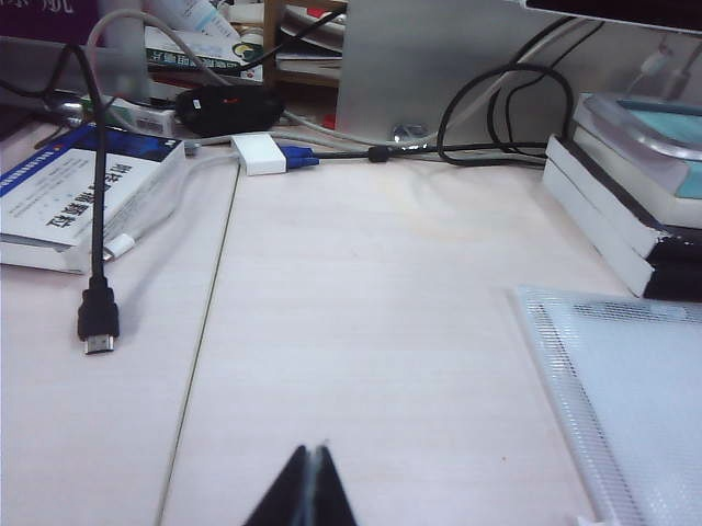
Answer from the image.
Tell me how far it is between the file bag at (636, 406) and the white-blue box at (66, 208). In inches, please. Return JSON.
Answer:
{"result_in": 15.0}
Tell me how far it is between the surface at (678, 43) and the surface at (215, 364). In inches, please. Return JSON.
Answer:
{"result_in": 20.7}
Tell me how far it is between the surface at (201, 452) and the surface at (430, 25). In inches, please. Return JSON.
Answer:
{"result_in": 17.7}
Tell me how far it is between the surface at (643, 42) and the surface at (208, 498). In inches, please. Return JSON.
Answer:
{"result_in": 21.5}
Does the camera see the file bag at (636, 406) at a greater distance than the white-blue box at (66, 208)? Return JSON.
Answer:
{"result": false}
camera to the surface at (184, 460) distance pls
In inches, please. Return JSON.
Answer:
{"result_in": 8.9}
